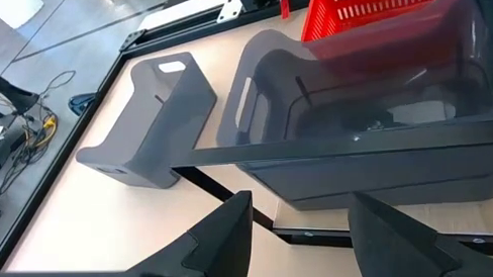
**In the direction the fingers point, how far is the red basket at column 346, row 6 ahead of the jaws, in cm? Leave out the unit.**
32.3

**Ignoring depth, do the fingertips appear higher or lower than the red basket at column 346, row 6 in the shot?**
lower

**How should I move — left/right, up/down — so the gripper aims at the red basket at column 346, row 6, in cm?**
7.6 to the right; 8.1 up

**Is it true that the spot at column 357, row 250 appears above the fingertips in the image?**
no

